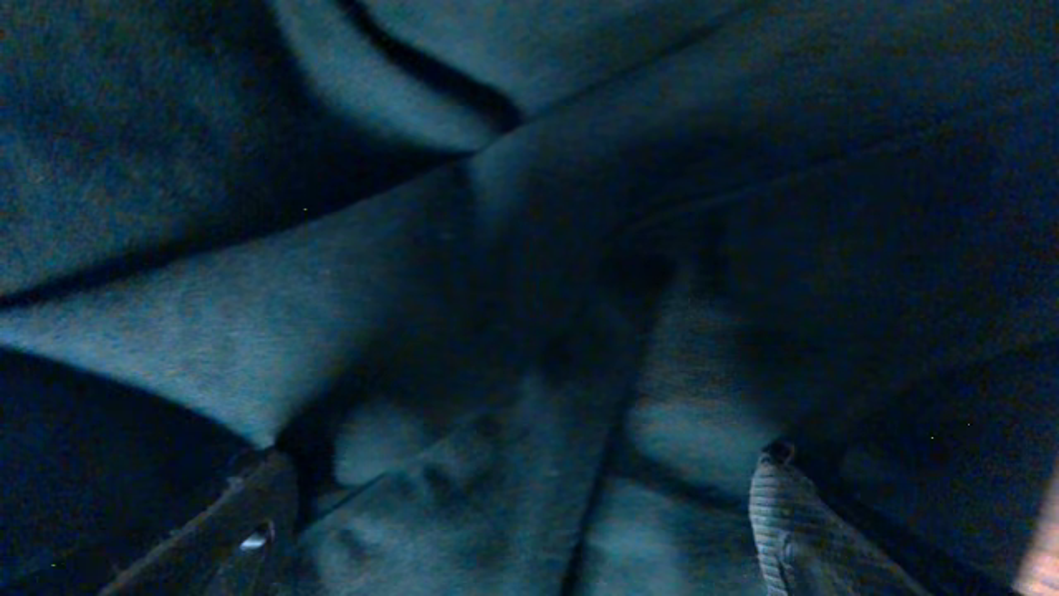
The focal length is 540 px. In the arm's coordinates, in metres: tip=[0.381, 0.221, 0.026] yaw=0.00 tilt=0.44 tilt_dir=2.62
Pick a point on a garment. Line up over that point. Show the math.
Garment: pixel (520, 249)
Going straight down, the gripper lands at: (543, 465)
Offset right in the picture ≈ -0.003 m
Offset up in the picture ≈ 0.042 m
Picture right, in the arm's axes = (cos(yaw), sin(yaw)) = (cos(0.00), sin(0.00)) = (1.000, 0.000)
Picture up, in the arm's axes = (-sin(yaw), cos(yaw)) = (0.000, 1.000)
Move = offset right × picture right + offset up × picture up = -0.003 × (1.000, 0.000) + 0.042 × (0.000, 1.000) = (-0.003, 0.042) m
Target = tip + move = (0.381, 0.221) + (-0.003, 0.042) = (0.378, 0.263) m
Length of the move = √((-0.003)² + 0.042²) = 0.042 m
Lined up to begin with (within 0.02 m)? 0.042 ≥ 0.02, so no
